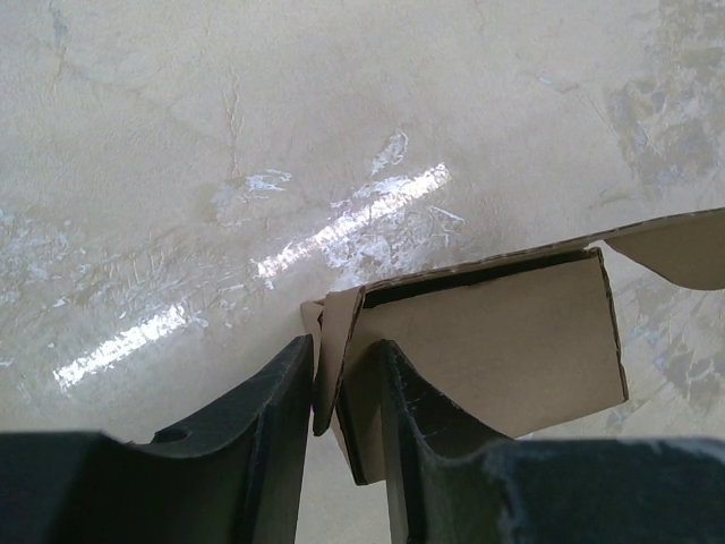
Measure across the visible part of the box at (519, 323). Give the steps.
True size ≈ 6.5 cm
Edge pixels: (504, 255), (543, 428)
Apparent size = √((543 − 504)² + (428 − 255)²) = 177 px
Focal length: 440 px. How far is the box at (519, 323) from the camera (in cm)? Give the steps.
Depth = focal length × true size ÷ apparent size = 440 × 6.5 ÷ 177 = 16.2 cm
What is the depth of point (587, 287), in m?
0.164
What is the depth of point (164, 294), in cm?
23.1
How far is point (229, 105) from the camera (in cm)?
24.5
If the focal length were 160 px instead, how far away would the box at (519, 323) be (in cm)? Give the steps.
Depth = focal length × true size ÷ apparent size = 160 × 6.5 ÷ 177 = 5.9 cm
